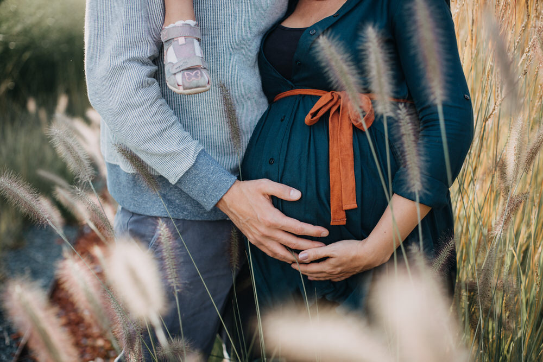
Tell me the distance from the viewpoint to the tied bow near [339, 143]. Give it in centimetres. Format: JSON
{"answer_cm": 95.2}
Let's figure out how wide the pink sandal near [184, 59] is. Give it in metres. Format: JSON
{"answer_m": 0.061}
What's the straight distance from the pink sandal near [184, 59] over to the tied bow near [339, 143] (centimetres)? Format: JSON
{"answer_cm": 28.9}
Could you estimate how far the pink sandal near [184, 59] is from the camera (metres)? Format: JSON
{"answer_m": 0.880}
